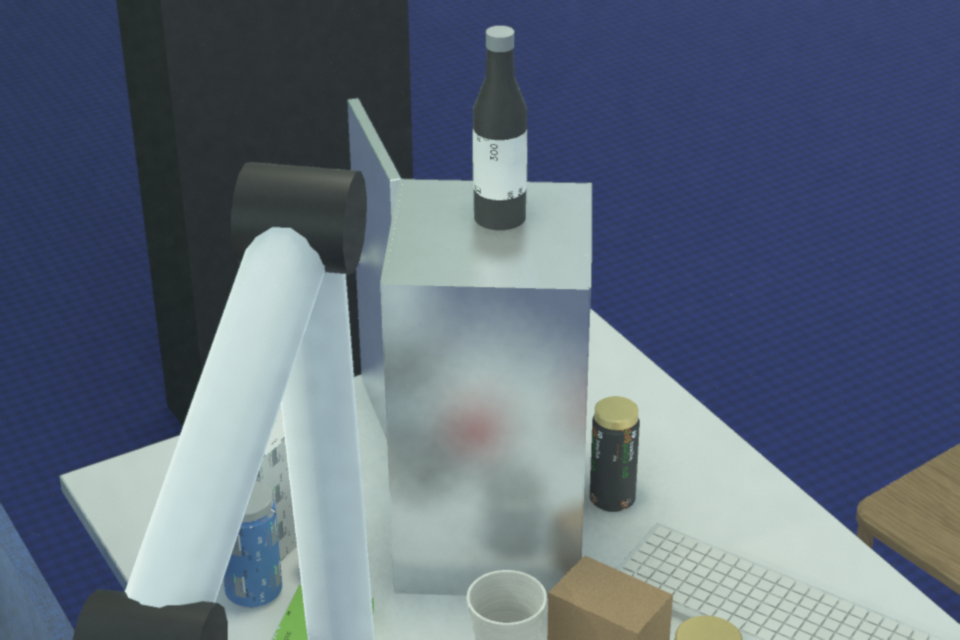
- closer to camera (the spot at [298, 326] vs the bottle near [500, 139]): spot at [298, 326]
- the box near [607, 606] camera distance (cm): 208
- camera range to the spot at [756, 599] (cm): 217
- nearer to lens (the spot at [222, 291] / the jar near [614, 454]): jar near [614, 454]
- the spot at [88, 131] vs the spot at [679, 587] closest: spot at [679, 587]
